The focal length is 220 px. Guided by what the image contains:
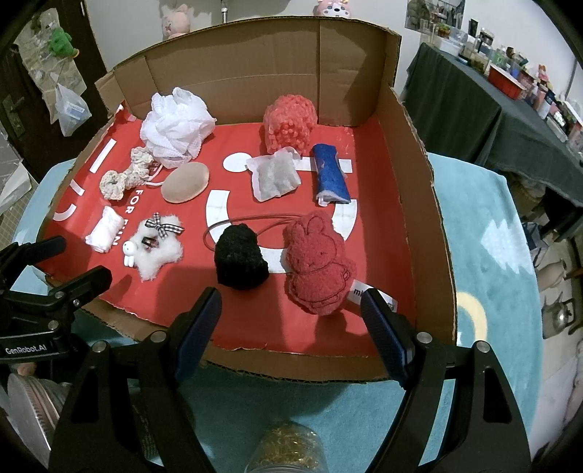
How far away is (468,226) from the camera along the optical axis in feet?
0.591

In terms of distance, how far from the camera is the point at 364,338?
5.30 inches

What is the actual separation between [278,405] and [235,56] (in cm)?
31.8

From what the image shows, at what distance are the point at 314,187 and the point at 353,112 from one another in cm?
11.5

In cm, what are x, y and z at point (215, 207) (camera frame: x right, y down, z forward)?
(-6.7, -2.2, 19.6)

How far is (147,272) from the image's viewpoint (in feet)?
0.512

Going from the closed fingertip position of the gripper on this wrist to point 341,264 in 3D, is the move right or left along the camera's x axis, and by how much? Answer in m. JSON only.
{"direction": "right", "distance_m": 0.030}

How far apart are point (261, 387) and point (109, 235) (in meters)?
0.202

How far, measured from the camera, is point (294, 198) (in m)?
0.199

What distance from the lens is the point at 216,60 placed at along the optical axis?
0.186 metres

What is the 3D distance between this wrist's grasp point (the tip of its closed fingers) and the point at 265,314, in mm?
33

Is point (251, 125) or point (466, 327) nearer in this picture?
point (466, 327)

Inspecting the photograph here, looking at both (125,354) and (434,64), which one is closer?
(125,354)

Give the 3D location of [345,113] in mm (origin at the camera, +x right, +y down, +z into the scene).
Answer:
(66, -140, 234)

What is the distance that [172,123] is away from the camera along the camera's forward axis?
0.198 m

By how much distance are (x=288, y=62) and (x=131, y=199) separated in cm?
23.2

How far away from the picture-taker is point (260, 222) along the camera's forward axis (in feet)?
0.613

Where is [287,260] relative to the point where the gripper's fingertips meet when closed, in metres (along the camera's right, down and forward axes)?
(-0.003, -0.017, 0.024)

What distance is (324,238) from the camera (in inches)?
5.59

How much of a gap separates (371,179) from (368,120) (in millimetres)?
91

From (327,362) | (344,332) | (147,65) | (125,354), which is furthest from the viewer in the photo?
(147,65)

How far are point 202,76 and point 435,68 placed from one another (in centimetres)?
90.3

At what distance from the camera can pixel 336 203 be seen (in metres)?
0.195

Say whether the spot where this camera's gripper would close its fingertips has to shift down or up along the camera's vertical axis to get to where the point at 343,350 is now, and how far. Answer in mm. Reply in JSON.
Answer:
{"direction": "down", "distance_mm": 41}

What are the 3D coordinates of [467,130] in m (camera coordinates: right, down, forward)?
(0.535, -0.306, 0.466)

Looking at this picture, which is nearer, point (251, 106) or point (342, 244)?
point (342, 244)

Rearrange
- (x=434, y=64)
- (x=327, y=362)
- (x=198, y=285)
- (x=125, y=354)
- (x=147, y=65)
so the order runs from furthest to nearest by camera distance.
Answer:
(x=434, y=64) → (x=147, y=65) → (x=198, y=285) → (x=327, y=362) → (x=125, y=354)
